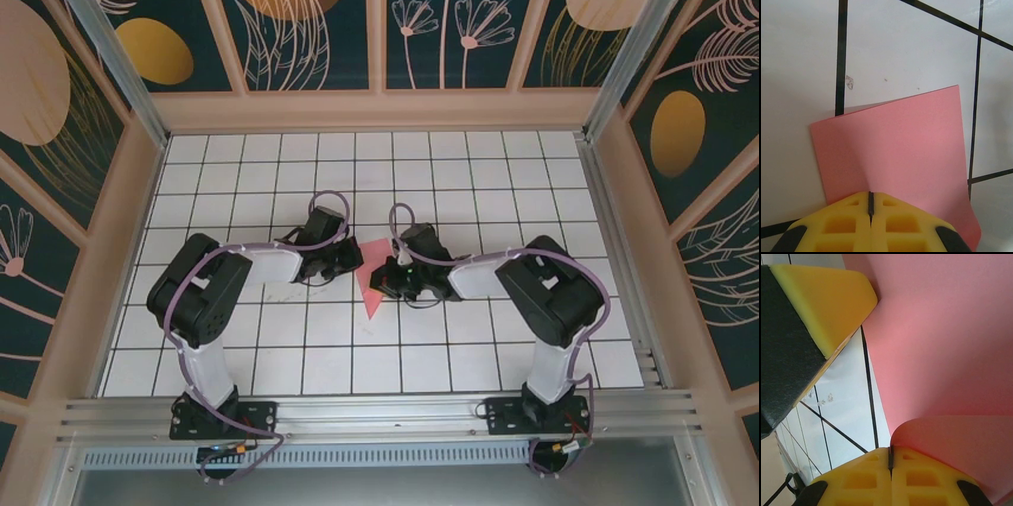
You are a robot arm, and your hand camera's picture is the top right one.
Looking through the wrist camera, the vertical separation between the gripper's forward line and the paper at (895, 142) is 2.0 cm up.
The gripper's remaining advance to be level with the paper at (895, 142) is 2.0 cm.
The left-right offset of the paper at (895, 142) with respect to the end effector is 1.2 cm to the right.
